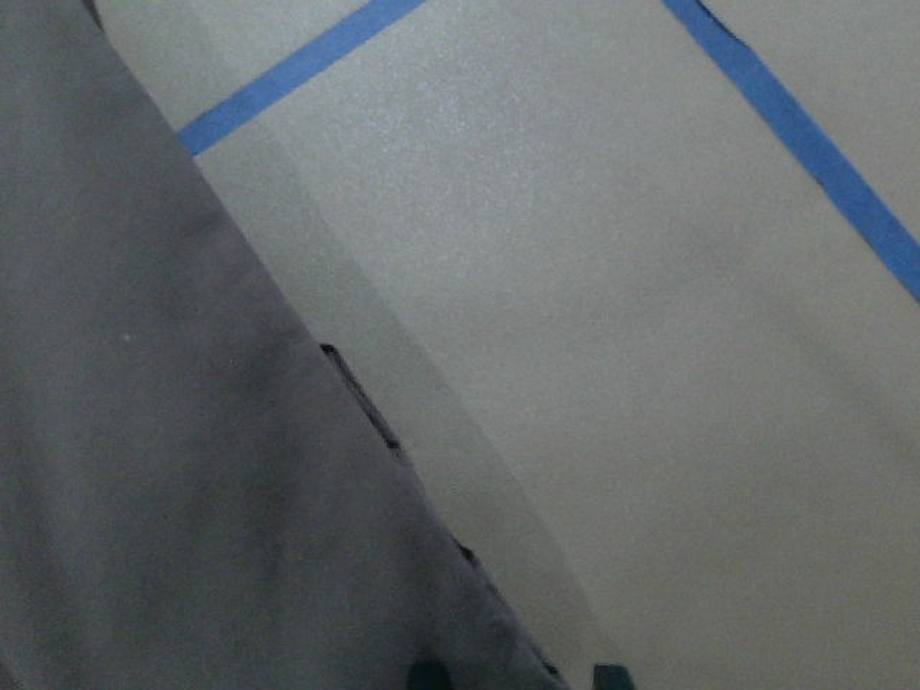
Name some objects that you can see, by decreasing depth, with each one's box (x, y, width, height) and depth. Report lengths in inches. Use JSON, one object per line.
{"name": "blue tape", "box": [178, 0, 246, 155], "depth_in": 7.7}
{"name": "blue tape", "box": [663, 0, 257, 302], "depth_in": 6.7}
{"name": "gray cloth", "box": [0, 0, 565, 690], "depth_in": 6.5}

